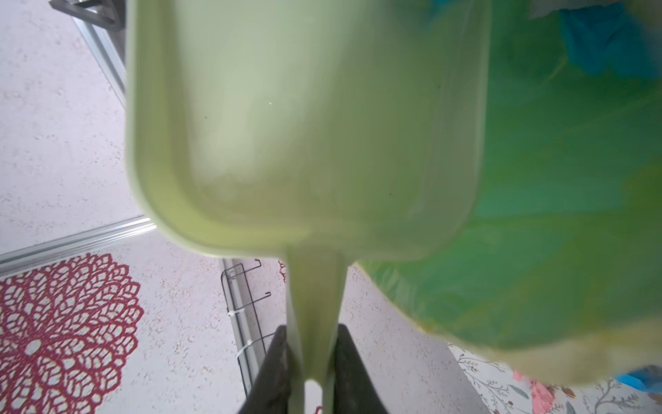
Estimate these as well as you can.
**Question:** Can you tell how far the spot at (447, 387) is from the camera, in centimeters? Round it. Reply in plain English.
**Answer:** It's roughly 48 cm from the lens.

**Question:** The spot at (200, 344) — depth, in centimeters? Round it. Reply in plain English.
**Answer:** Roughly 48 cm.

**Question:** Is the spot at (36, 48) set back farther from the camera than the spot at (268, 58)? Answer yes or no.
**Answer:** Yes

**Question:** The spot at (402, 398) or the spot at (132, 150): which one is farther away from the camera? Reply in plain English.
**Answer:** The spot at (402, 398), I'd say.

